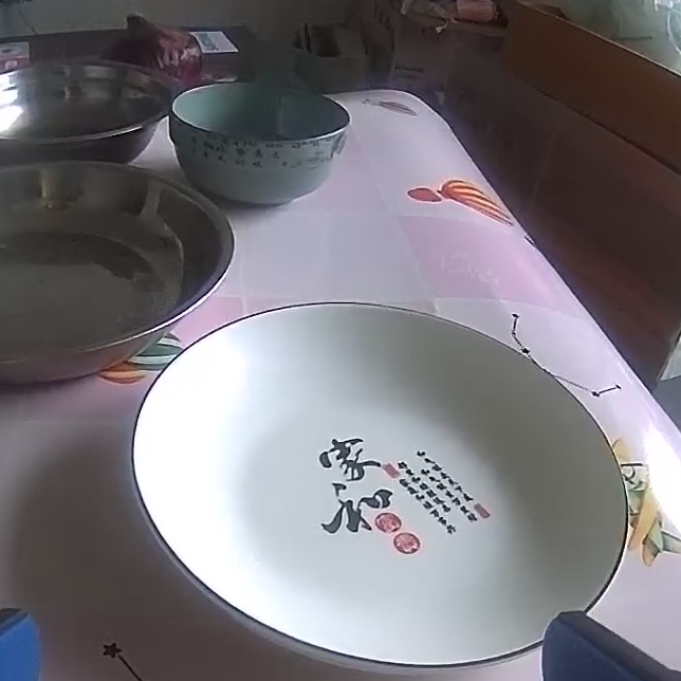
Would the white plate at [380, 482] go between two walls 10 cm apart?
No.
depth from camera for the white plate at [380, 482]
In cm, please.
30.7 cm.
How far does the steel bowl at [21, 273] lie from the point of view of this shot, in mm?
407 mm.
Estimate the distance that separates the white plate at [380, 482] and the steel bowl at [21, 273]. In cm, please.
23.2 cm.
